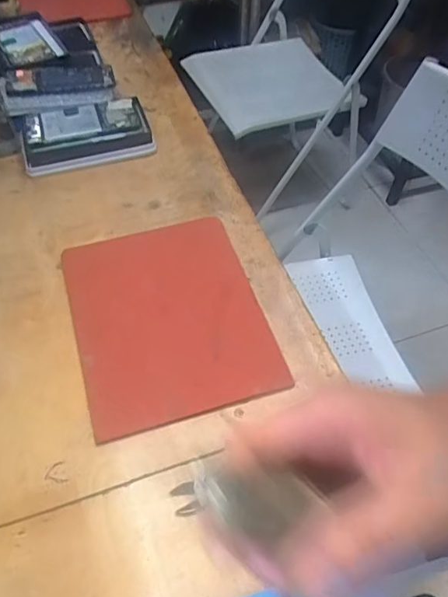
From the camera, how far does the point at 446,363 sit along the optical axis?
4.339 ft

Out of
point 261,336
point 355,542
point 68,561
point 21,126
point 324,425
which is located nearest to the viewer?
point 355,542

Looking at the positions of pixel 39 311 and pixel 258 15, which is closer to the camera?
pixel 39 311

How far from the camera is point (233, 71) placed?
3.864 feet

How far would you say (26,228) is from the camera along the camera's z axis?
2.003 ft

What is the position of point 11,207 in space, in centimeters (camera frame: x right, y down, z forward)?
(-27.3, -11.6, 63.1)

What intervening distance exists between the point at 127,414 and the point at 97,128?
406 mm

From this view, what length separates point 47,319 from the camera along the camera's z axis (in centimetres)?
52.9

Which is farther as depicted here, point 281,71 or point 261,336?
point 281,71

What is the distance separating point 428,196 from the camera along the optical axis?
1.54 meters

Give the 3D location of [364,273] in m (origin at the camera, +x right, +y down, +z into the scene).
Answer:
(0.417, -0.074, 1.450)

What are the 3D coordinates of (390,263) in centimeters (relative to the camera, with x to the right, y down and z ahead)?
(49.4, -10.4, 144.5)

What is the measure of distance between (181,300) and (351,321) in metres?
0.46

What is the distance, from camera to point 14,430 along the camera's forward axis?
46.1cm

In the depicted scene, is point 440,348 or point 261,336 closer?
point 261,336

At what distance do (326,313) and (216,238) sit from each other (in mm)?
376

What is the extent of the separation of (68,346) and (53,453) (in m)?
0.11

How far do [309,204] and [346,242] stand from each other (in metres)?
0.23

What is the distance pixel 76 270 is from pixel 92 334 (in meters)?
0.09

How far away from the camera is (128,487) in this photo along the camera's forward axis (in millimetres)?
437

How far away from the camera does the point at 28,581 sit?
0.39 m

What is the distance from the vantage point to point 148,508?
1.397 feet

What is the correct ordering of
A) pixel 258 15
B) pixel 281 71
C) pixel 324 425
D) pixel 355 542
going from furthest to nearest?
pixel 258 15 → pixel 281 71 → pixel 324 425 → pixel 355 542
